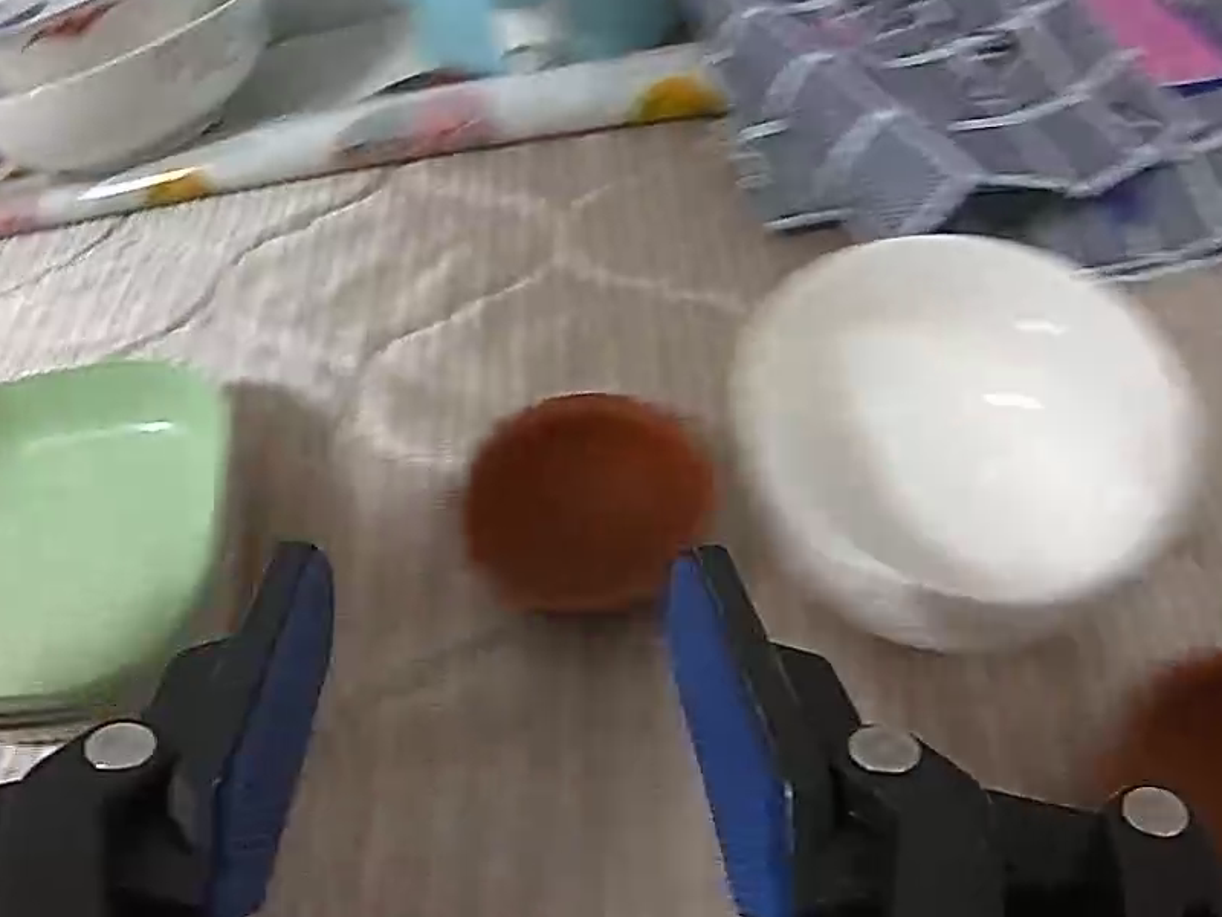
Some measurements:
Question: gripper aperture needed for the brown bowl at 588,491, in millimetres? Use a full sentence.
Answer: The brown bowl at 588,491 is approximately 70 mm in width.

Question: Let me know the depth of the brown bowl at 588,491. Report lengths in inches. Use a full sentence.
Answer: Looking through the camera, the brown bowl at 588,491 is about 10.7 in away.

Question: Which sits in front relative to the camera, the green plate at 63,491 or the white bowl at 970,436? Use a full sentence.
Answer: Of the green plate at 63,491 and the white bowl at 970,436, the shallower in depth is the white bowl.

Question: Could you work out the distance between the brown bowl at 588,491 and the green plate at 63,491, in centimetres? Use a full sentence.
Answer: The 3D distance between the brown bowl at 588,491 and the green plate at 63,491 comes to 18.9 cm.

